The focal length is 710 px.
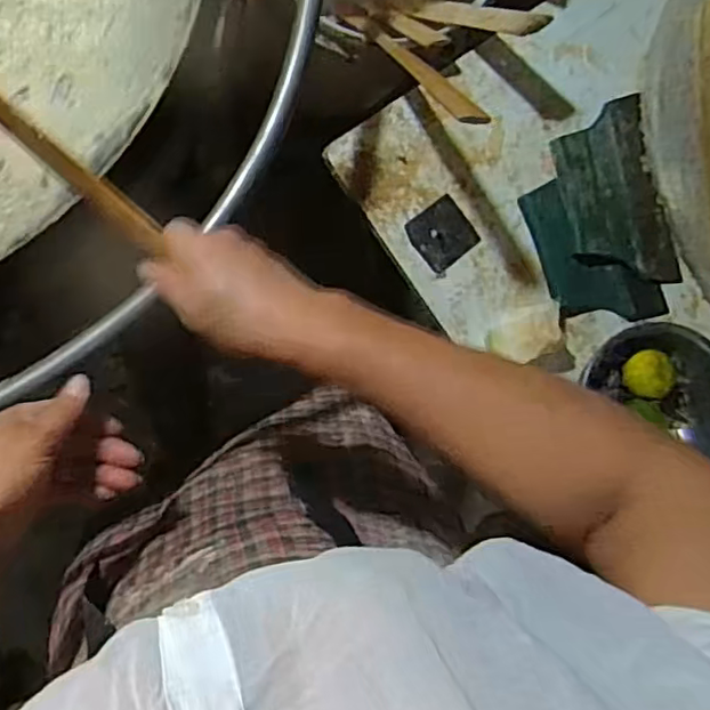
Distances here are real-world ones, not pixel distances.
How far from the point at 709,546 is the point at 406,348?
0.558ft

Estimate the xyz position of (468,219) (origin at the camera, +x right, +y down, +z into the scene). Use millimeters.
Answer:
(115, -143, 731)

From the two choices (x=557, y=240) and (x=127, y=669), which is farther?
(x=557, y=240)

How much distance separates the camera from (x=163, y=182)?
86.5cm

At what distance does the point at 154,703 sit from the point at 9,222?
0.33 m

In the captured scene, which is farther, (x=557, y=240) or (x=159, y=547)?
(x=557, y=240)

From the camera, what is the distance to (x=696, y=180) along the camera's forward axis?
2.406ft

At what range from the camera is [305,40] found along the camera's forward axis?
0.53 m

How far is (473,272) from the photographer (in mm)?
730

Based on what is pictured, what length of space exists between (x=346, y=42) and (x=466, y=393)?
478mm

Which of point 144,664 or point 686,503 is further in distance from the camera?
point 686,503

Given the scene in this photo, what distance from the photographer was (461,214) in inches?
28.71

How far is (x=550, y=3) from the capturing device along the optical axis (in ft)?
2.50

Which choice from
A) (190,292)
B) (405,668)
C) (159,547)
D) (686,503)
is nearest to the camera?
(405,668)

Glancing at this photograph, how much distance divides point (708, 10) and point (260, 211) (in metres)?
0.65

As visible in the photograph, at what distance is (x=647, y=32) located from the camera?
29.87 inches

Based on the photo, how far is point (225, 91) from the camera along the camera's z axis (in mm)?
844

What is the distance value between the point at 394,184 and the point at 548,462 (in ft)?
1.30

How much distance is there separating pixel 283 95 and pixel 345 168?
168 millimetres

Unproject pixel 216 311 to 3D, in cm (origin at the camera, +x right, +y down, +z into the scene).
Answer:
(-8.6, -2.9, 42.9)

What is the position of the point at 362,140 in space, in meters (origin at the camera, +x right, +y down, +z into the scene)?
(0.006, -0.215, 0.687)

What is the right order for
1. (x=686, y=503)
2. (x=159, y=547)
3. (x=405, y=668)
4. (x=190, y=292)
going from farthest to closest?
(x=159, y=547)
(x=190, y=292)
(x=686, y=503)
(x=405, y=668)

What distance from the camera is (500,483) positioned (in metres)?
0.40
